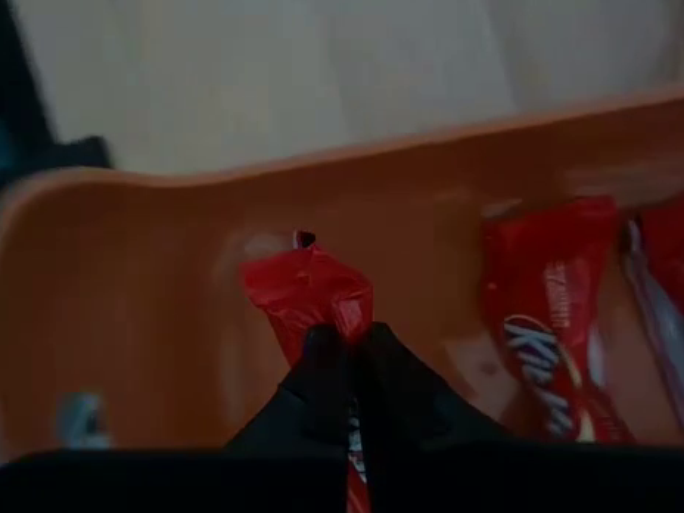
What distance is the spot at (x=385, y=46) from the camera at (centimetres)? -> About 14 cm from the camera.
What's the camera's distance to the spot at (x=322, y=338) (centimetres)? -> About 10 cm from the camera.
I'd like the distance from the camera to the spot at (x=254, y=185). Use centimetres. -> The spot at (x=254, y=185) sits about 11 cm away.
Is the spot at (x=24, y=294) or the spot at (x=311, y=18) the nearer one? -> It looks like the spot at (x=24, y=294) is nearer.
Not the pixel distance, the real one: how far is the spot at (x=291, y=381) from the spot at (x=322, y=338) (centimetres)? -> roughly 2 cm
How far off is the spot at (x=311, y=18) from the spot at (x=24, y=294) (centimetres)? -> Roughly 11 cm in a straight line.
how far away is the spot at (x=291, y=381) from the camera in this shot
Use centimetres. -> 8 cm, roughly.
